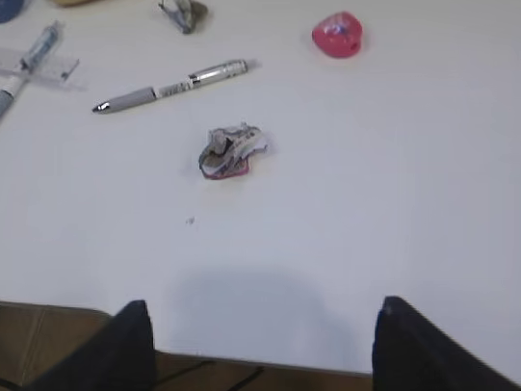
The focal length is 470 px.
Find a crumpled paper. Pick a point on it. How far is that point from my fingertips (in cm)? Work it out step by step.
Where the fingertips would meet: at (260, 312), depth ≈ 12.1 cm
Crumpled paper: at (229, 152), depth ≈ 35.4 cm
Forward = object depth - fingertip depth = 35.4 - 12.1 = 23.3 cm
Right of the fingertips ≈ -2.5 cm
Down from the fingertips ≈ -7.1 cm
Distance = sqrt(forward^2 + right^2 + down^2) = sqrt(23.3^2 + (-2.5)^2 + (-7.1)^2) = 24.5 cm
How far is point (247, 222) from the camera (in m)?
0.352
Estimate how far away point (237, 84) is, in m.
0.415
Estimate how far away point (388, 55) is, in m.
0.411
